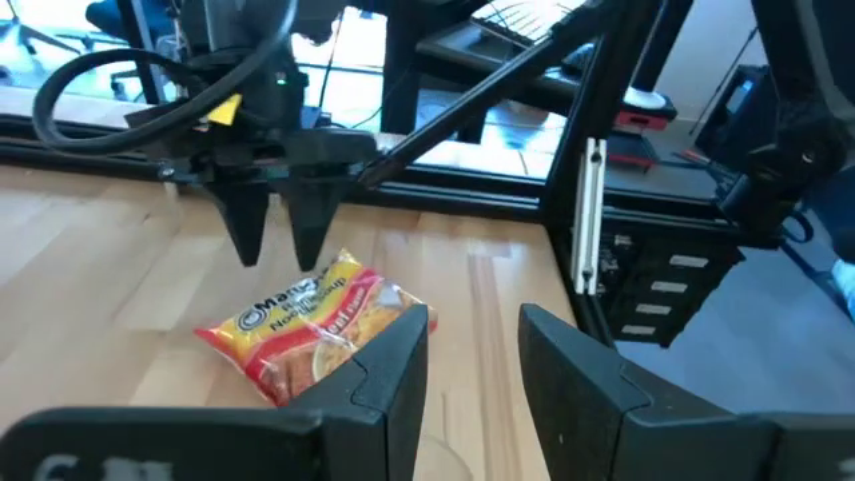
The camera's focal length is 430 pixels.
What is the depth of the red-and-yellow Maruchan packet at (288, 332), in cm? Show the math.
True size: about 12.4 cm
Edge pixels: (239, 367), (377, 272)
Apparent size = sqrt((377 - 239)^2 + (367 - 272)^2) = 168 px
Distance = focal length * true size / apparent size = 430 * 12.4 / 168 = 31.7 cm
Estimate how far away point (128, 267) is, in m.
0.367
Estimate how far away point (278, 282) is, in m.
0.377
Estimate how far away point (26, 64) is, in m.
2.554
